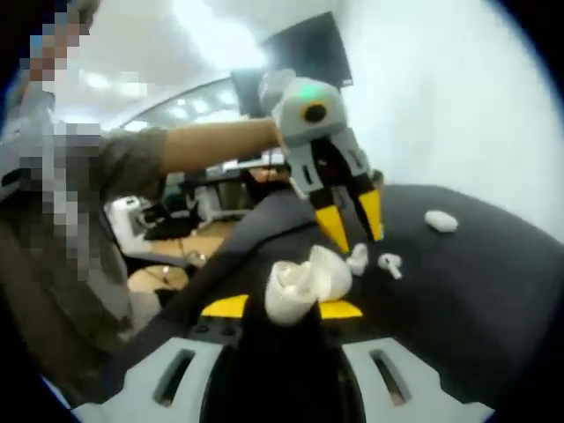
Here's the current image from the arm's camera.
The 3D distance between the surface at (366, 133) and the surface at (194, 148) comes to 161.7cm.
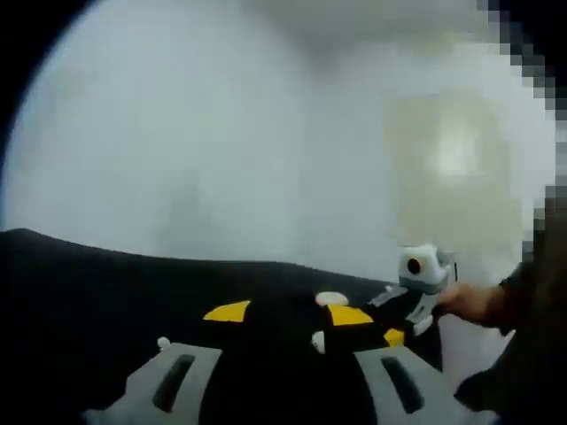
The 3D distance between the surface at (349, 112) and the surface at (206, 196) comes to 81.9cm.
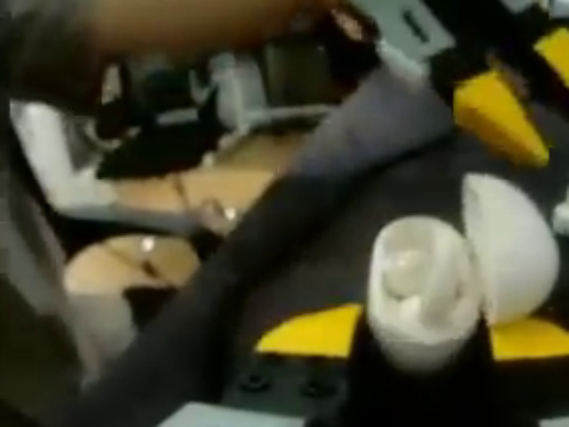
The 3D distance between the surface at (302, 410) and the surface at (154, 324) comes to 10.8cm.
